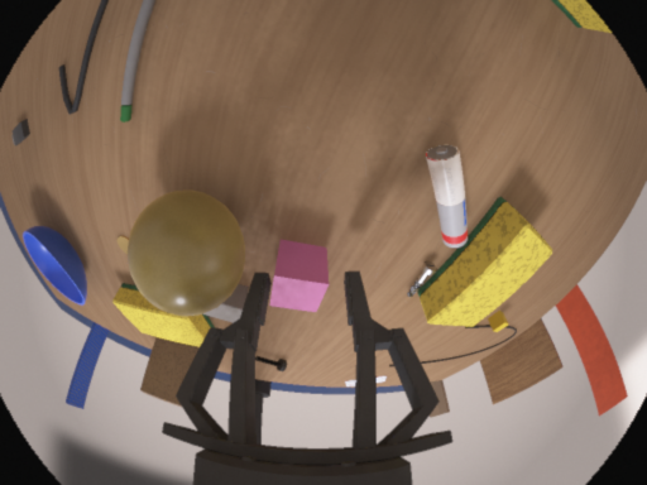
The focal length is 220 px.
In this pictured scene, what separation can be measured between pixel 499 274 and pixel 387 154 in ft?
0.39

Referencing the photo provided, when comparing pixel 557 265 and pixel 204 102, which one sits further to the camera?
pixel 557 265

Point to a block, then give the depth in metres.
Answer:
(300, 275), 0.124 metres

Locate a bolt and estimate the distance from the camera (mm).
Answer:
[427, 269], 153 mm

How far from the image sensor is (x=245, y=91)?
0.08m

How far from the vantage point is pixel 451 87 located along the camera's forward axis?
80 millimetres

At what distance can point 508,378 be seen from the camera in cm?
113.1

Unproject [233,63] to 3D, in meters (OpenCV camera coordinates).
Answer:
(-0.042, -0.082, 0.073)

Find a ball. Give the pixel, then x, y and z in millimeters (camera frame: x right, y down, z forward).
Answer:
[186, 253], at (-54, 4, 76)

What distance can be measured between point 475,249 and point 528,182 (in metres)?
0.07

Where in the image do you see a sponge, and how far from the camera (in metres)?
(484, 268), 0.122 metres

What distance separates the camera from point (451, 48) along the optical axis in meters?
0.07

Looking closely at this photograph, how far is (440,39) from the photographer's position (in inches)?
2.50

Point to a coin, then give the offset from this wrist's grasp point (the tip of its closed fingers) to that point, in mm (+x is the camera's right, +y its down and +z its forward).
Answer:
[123,243], offset (-163, -20, 5)

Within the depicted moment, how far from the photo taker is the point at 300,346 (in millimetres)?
258

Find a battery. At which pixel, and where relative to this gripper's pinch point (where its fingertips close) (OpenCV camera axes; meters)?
(449,193), offset (0.077, -0.047, -0.029)

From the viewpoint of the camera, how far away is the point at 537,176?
10.8 centimetres

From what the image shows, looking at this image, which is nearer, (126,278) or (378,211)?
(378,211)

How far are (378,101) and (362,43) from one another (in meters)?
0.03

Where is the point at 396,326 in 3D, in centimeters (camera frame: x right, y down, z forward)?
(8.3, 9.6, 23.1)

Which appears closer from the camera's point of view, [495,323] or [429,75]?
[429,75]

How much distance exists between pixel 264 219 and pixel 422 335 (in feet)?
0.82

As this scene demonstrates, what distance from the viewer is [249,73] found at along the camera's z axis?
77 millimetres
